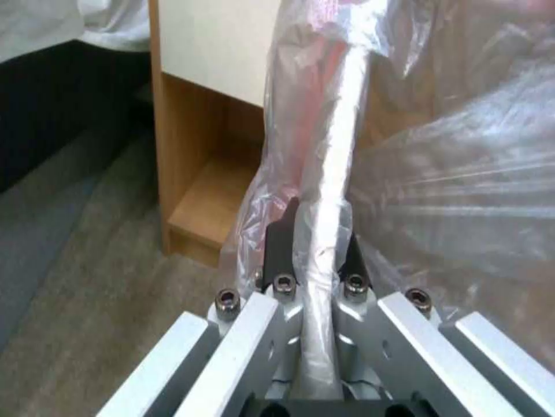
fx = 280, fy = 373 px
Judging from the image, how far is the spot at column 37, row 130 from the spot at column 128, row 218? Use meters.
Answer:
Just about 0.265 m.
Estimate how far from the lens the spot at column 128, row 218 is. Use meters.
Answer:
The spot at column 128, row 218 sits about 0.590 m away.
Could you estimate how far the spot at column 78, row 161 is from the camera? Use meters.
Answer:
Roughly 0.525 m from the viewpoint.
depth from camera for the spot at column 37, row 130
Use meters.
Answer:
It's 0.340 m away.
